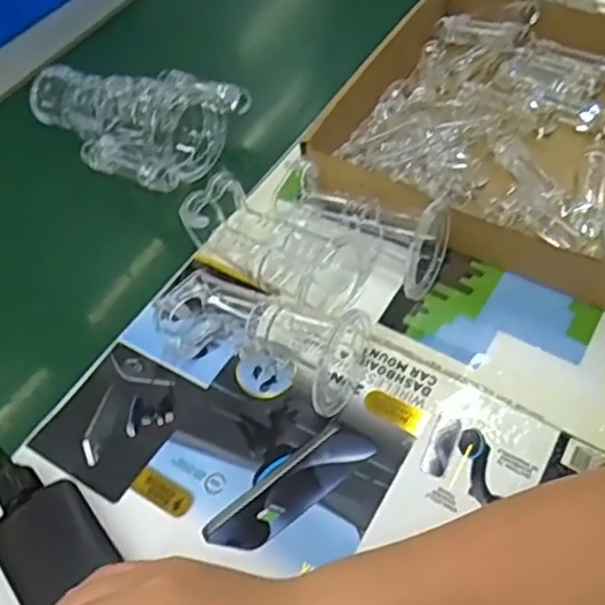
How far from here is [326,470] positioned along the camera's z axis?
42.2 cm

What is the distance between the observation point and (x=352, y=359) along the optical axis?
467 millimetres

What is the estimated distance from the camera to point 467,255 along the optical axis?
509 millimetres

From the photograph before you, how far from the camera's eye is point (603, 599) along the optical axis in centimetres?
32.5

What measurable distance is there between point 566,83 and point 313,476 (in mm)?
413

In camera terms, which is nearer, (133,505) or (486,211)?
(133,505)

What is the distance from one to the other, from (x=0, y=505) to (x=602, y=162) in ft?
1.65

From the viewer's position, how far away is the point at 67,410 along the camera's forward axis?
0.46 metres

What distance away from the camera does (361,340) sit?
18.72 inches

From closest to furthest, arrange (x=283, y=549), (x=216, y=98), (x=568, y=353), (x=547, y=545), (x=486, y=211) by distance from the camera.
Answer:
(x=547, y=545)
(x=283, y=549)
(x=568, y=353)
(x=486, y=211)
(x=216, y=98)

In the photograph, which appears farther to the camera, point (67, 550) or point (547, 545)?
point (67, 550)

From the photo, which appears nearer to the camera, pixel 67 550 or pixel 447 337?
pixel 67 550

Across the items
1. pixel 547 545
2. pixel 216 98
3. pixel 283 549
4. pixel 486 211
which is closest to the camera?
pixel 547 545

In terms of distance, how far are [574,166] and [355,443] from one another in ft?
1.00

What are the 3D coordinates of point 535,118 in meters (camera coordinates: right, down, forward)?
(0.201, -0.159, 0.576)

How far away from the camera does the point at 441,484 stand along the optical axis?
0.41 m

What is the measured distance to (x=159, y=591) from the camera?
289 mm

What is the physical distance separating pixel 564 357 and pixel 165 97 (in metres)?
0.37

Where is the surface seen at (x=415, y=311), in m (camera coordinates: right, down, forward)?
(0.081, 0.006, 0.483)

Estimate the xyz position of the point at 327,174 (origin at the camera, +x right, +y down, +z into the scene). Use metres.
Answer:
(0.019, -0.098, 0.515)

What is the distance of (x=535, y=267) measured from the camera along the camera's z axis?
476 millimetres

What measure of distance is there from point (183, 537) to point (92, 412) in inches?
4.36

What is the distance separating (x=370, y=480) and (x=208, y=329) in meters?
0.15
